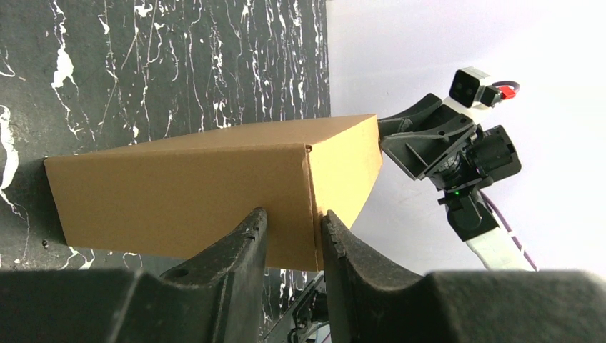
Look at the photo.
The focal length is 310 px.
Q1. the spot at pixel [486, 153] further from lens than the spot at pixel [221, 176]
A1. yes

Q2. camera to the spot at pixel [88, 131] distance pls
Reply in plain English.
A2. The spot at pixel [88, 131] has a depth from the camera of 22.5 centimeters.

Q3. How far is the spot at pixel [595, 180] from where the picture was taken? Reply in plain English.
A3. The depth of the spot at pixel [595, 180] is 71.3 centimeters.

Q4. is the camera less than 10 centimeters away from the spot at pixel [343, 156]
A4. no

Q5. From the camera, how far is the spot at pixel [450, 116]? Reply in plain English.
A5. As far as I can tell, the spot at pixel [450, 116] is 40.5 centimeters from the camera.

